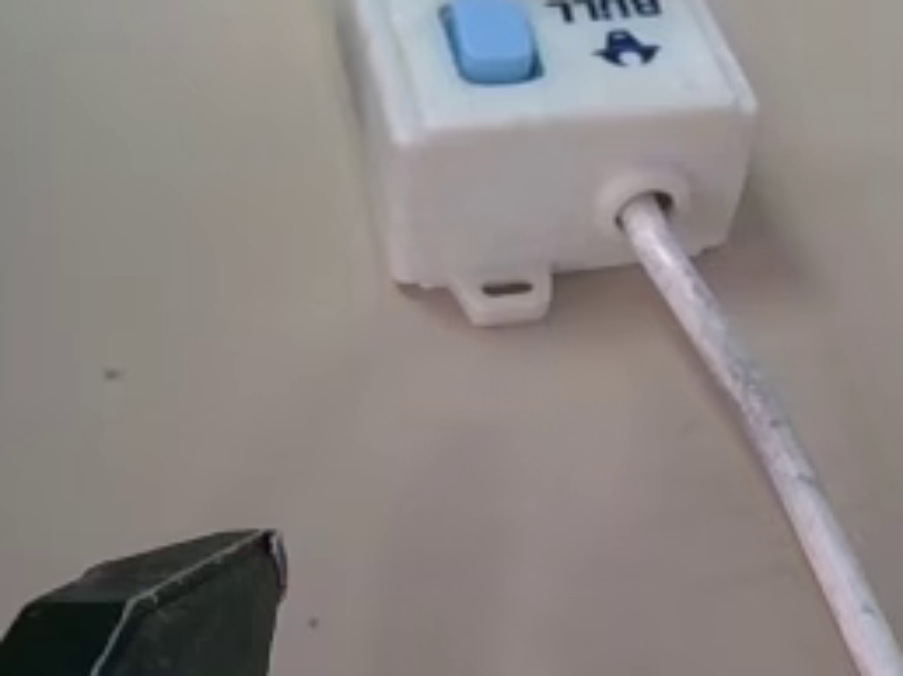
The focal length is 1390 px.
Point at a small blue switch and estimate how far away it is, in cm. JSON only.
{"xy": [488, 33], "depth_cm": 20.9}
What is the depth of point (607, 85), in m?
0.212
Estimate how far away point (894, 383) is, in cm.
24.2
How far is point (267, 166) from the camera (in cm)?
25.4
